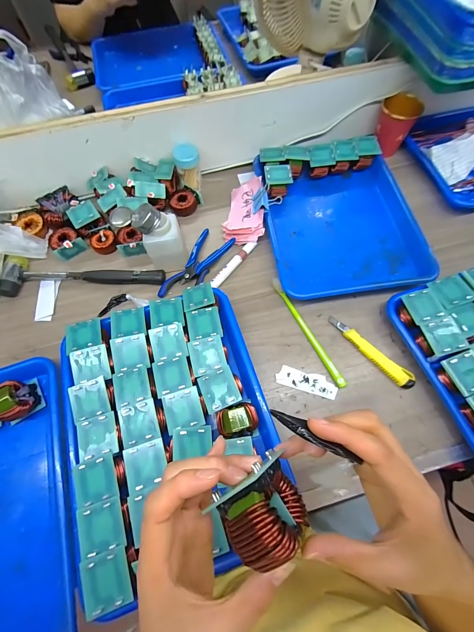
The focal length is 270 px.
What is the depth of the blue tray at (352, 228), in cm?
47.5
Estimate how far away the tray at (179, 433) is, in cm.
34.2
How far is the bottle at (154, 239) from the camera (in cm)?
41.4
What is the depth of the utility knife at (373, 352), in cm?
39.2
